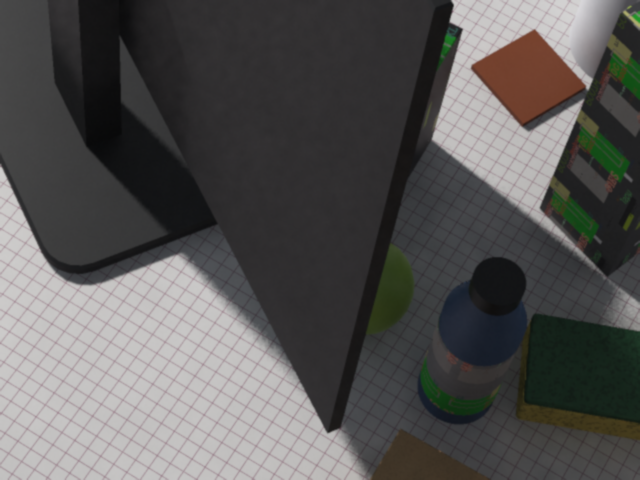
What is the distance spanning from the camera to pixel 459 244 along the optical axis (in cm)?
109.2

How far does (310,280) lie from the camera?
819mm

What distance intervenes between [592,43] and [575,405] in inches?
10.67

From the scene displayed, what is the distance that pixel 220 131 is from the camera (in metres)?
0.873

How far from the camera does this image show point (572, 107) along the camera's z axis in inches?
45.38

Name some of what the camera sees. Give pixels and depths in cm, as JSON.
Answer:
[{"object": "bottle", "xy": [474, 343], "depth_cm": 93.7}]

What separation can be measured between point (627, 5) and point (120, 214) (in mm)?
356

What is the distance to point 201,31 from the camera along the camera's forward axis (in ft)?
2.749

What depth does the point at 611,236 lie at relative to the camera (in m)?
1.057

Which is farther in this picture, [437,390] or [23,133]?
[23,133]

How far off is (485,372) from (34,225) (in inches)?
12.01

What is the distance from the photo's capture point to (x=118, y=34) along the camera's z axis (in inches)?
39.32

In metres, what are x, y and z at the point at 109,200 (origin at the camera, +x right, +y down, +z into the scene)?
(-0.135, -0.025, 1.072)

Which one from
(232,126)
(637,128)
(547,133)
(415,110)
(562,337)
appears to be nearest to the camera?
(415,110)

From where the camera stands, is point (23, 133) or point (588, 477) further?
point (23, 133)

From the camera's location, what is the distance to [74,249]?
105.3 centimetres

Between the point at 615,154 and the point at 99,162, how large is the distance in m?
0.332

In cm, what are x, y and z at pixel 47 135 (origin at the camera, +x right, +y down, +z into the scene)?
(-17.8, -6.8, 109.1)
